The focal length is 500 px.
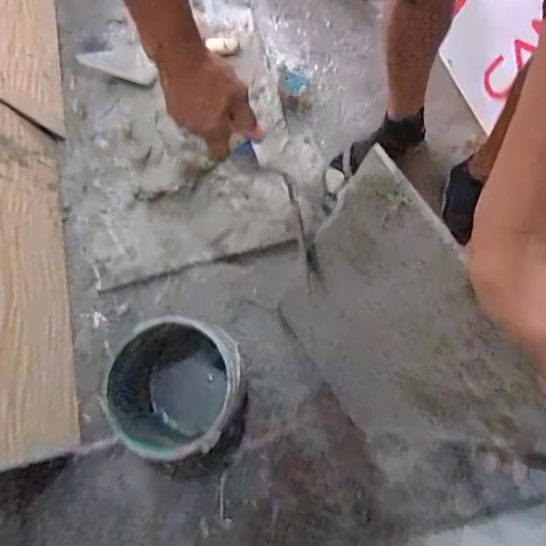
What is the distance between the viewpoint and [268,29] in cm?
110.8

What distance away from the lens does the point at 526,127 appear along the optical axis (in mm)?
323

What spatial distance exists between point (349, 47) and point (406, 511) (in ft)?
3.00

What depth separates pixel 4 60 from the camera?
3.019ft

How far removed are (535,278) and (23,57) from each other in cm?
104.3

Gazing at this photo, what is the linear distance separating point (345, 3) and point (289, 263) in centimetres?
64.7

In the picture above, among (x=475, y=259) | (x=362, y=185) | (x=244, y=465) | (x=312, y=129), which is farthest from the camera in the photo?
(x=312, y=129)

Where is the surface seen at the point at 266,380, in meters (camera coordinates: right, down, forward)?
(-0.010, 0.178, 0.945)

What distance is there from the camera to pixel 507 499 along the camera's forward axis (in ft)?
2.90

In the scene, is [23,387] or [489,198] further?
[23,387]

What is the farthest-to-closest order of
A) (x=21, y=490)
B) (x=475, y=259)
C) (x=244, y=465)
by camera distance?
1. (x=244, y=465)
2. (x=21, y=490)
3. (x=475, y=259)

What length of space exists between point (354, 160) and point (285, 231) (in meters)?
0.19

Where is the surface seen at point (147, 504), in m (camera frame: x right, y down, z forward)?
(-0.206, 0.366, 0.927)

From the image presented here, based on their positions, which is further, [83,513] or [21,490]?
[83,513]

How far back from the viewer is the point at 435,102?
1.05 m

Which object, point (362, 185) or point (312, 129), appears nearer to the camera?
point (362, 185)

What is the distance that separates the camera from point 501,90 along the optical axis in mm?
941

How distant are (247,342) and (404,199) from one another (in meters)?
0.64

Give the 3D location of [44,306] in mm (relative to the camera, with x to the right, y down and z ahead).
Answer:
(-399, 48, 921)

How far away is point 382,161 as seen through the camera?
36.6cm

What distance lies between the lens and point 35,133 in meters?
0.97

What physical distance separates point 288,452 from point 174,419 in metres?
0.20

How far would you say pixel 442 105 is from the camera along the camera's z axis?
3.420ft
